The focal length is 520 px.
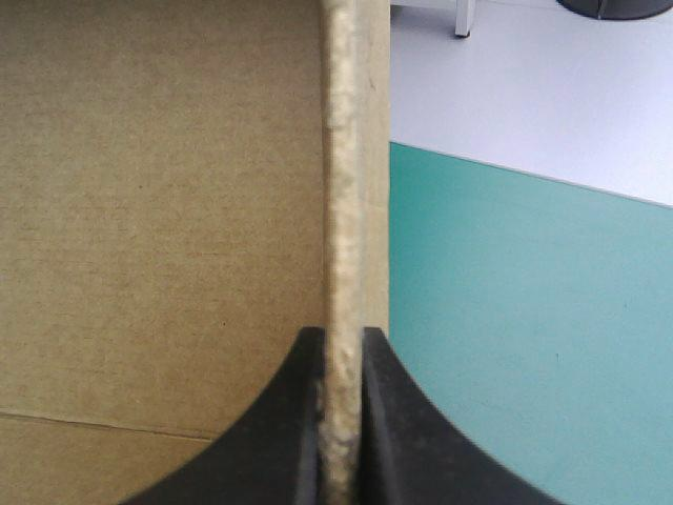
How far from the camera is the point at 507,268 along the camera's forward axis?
1.787ft

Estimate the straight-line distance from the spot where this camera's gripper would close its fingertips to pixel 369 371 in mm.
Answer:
27

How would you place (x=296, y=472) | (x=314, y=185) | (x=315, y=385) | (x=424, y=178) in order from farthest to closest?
(x=424, y=178) > (x=314, y=185) > (x=315, y=385) > (x=296, y=472)

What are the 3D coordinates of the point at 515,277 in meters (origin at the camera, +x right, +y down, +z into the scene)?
(0.186, 0.051, 0.538)

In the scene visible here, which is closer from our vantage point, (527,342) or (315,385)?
(315,385)

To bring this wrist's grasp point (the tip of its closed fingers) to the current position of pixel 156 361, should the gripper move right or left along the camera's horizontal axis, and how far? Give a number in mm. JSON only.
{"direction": "left", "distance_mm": 64}

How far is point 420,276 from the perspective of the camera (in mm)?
557

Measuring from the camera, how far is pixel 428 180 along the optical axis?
2.073 ft

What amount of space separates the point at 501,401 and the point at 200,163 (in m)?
0.395

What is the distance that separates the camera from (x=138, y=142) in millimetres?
176

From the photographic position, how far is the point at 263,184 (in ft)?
0.563

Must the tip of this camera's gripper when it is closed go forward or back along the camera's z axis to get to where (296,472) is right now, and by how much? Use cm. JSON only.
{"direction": "back", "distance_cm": 5.7}

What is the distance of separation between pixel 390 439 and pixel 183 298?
0.120 m

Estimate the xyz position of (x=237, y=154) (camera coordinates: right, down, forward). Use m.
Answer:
(-0.033, -0.024, 0.172)

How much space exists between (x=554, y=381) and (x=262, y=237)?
0.396 m

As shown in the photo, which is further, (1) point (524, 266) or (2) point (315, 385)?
(1) point (524, 266)

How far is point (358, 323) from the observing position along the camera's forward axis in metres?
0.094

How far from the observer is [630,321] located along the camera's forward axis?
492 mm

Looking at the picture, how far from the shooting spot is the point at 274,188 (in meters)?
0.171

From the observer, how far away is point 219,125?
172 mm

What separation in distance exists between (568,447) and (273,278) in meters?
0.380

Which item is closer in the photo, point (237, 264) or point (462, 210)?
point (237, 264)

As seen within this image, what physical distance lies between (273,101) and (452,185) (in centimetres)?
48.0

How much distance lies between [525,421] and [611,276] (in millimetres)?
175

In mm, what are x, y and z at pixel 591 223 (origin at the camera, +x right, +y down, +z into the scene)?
(274, -5, 560)

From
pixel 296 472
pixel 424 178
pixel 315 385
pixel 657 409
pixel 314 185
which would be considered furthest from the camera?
pixel 424 178

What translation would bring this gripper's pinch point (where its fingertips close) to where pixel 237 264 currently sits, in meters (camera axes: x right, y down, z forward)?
(-0.034, -0.020, 0.052)
